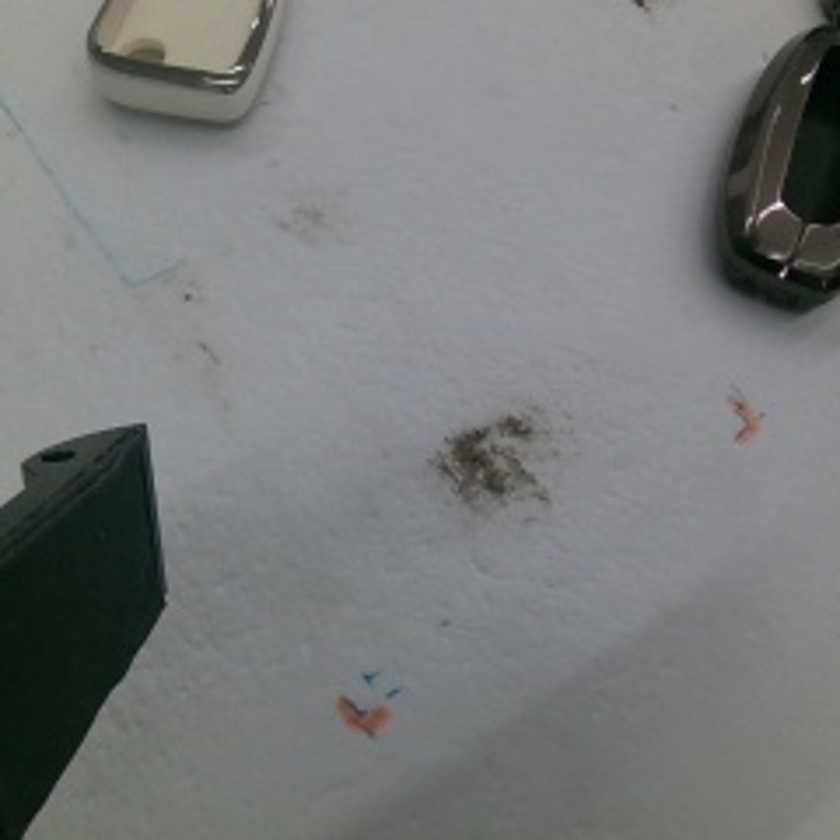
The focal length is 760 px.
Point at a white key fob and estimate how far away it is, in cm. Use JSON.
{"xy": [176, 50], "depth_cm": 18.4}
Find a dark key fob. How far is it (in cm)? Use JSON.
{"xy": [827, 134], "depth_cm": 18.3}
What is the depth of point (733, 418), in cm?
16.2
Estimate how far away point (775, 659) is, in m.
0.140
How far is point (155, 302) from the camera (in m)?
0.167
